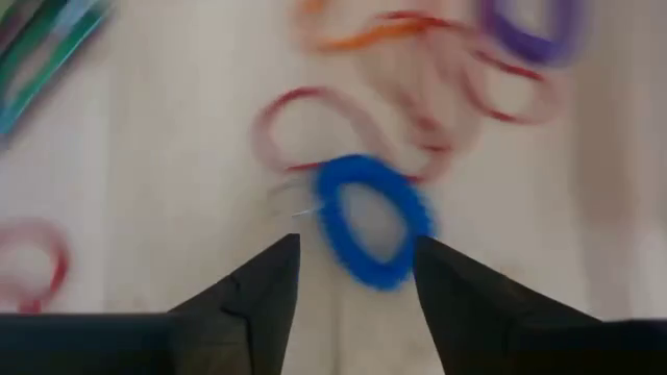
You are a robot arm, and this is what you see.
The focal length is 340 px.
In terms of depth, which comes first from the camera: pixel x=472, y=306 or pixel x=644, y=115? pixel x=472, y=306
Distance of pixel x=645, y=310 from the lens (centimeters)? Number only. 15.7
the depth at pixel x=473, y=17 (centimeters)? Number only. 15.3
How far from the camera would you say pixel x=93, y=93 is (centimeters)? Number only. 13.3
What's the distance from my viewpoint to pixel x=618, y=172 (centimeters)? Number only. 15.9
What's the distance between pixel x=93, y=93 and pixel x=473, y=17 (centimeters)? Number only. 16.6
